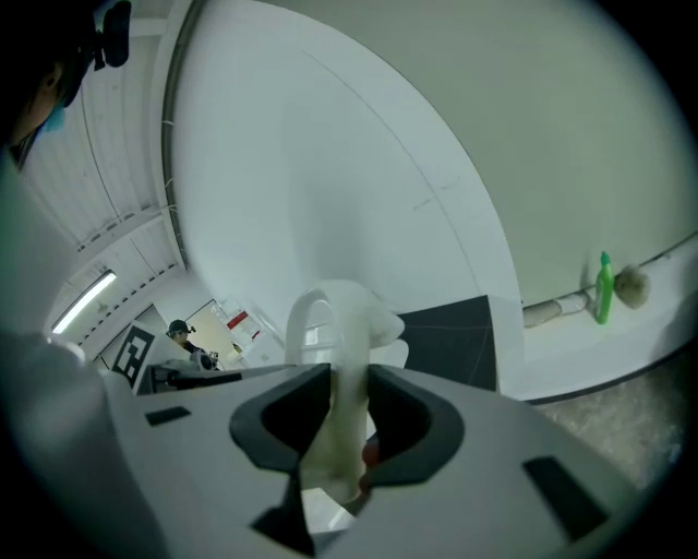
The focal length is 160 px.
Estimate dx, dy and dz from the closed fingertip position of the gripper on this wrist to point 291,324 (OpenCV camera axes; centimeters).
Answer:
(-5.0, -0.9, 4.7)

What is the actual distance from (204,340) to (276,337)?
90.70 inches

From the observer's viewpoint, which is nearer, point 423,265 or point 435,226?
point 435,226

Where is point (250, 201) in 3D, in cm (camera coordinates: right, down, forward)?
(-41.5, -33.1, 58.9)

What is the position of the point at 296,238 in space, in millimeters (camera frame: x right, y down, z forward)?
(-190, -150, 562)

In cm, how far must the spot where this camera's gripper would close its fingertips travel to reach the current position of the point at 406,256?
33.9

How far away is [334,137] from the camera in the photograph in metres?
0.313

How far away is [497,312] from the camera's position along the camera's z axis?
329 millimetres

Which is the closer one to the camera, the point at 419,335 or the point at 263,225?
the point at 419,335

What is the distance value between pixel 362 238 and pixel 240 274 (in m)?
1.065

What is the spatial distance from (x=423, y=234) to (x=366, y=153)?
0.715 feet

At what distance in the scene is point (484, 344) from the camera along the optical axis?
23.8 cm

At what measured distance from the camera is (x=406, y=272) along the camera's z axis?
415mm

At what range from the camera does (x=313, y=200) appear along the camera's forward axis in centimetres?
44.0

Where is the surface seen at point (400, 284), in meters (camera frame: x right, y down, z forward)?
(0.142, 0.011, 0.442)

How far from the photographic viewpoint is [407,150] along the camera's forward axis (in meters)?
0.264

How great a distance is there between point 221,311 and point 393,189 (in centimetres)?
145.7

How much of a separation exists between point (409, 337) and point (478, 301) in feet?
0.619

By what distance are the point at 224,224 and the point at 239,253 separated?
20.9 centimetres

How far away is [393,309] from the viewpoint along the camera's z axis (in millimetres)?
503

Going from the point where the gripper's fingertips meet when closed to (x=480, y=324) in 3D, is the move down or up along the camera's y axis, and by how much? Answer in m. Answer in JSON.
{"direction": "down", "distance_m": 0.037}

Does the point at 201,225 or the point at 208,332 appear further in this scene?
the point at 208,332

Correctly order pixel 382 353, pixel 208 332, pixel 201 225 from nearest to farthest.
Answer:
1. pixel 382 353
2. pixel 201 225
3. pixel 208 332

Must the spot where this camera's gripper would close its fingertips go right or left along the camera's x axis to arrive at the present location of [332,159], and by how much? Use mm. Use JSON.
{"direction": "left", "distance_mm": 35}

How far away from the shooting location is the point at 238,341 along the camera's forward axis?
1133mm

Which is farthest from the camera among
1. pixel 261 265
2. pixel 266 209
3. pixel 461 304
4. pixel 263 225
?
pixel 261 265

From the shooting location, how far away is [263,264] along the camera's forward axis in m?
0.799
